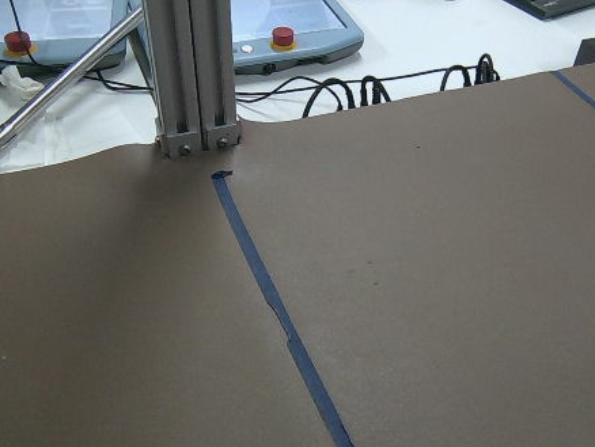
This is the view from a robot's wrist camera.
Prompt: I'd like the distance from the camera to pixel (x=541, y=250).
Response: ~480 mm

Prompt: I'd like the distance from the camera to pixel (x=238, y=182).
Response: ~529 mm

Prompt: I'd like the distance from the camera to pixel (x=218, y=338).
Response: ~414 mm

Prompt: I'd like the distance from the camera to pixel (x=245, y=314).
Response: ~430 mm

